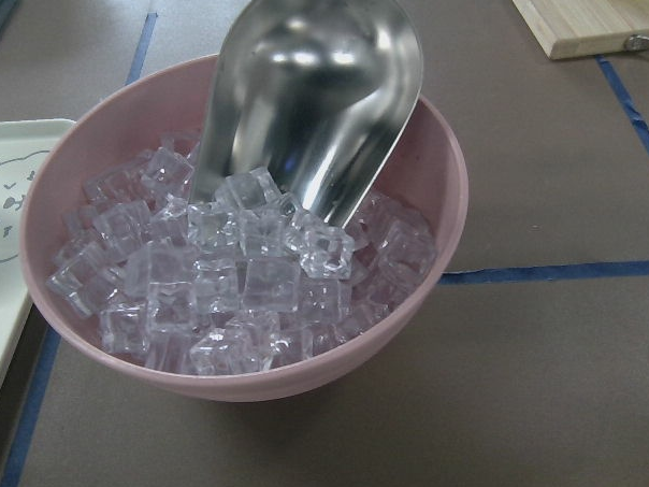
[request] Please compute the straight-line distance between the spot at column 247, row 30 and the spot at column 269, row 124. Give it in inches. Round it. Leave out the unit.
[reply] 2
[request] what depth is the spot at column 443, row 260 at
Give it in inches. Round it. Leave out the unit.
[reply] 8
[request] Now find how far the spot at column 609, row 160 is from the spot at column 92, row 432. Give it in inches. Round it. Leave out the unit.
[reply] 15
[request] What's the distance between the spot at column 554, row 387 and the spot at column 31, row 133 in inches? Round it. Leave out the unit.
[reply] 16
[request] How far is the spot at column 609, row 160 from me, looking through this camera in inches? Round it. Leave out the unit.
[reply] 14
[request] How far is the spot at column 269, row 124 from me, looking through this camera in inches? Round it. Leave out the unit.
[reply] 10
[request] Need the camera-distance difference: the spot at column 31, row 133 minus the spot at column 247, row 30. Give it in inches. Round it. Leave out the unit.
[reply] 6
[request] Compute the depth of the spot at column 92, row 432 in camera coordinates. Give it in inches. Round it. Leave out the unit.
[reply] 10
